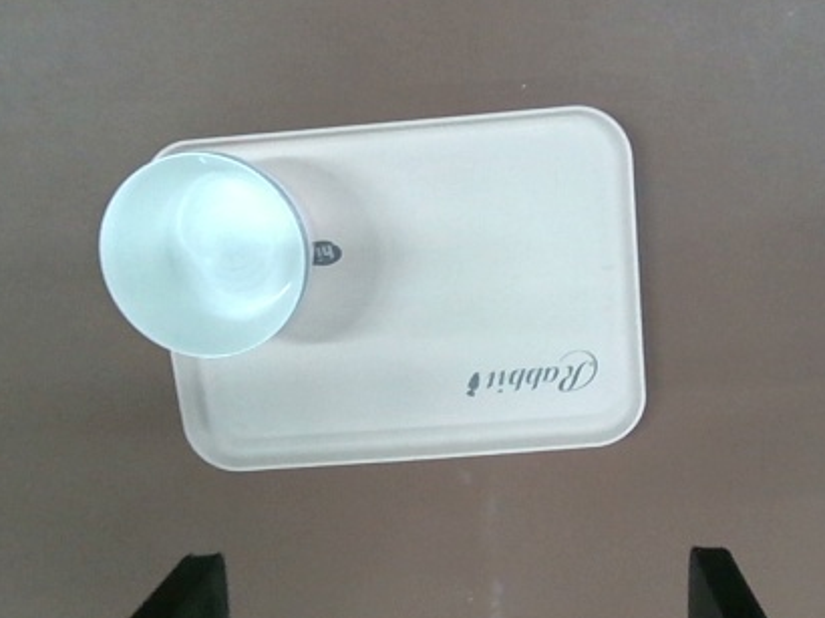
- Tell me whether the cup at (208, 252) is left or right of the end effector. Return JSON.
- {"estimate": "left"}
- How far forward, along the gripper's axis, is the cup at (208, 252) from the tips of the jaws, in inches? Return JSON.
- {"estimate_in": 13.0}
